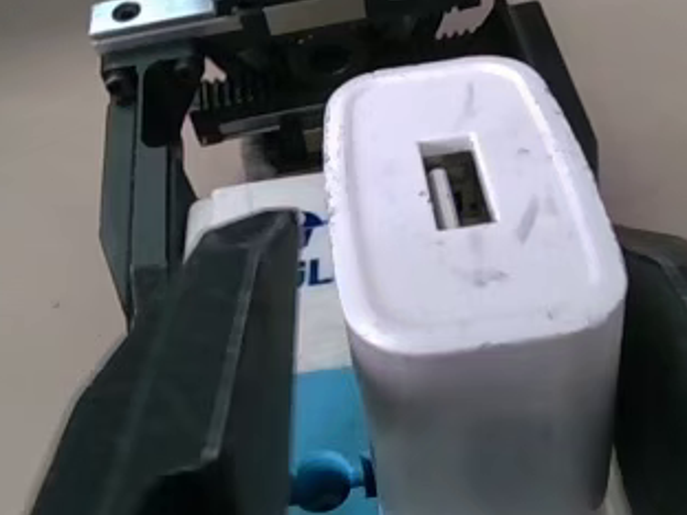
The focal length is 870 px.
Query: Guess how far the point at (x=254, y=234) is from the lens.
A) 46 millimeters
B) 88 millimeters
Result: B) 88 millimeters
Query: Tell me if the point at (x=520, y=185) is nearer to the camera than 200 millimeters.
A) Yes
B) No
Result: A) Yes
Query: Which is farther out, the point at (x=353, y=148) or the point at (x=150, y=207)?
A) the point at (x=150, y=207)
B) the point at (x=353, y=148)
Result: A) the point at (x=150, y=207)
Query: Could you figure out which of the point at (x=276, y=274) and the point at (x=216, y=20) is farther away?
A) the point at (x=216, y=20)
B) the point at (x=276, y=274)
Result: A) the point at (x=216, y=20)
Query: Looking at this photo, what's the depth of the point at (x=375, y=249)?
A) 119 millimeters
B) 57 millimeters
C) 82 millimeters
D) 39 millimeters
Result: C) 82 millimeters
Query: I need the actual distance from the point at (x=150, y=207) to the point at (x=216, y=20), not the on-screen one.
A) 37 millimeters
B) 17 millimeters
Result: A) 37 millimeters
